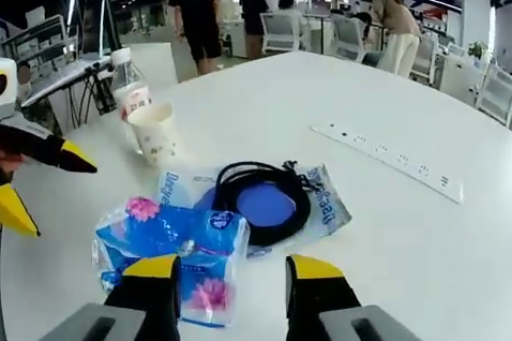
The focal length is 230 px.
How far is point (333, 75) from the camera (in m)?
0.627
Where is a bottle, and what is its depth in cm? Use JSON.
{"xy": [129, 85], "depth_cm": 30.1}
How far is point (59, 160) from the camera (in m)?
0.192
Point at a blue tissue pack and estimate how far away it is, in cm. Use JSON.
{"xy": [208, 238], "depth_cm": 18.2}
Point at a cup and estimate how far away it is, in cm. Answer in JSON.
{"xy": [153, 144], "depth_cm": 29.5}
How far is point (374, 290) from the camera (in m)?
0.147
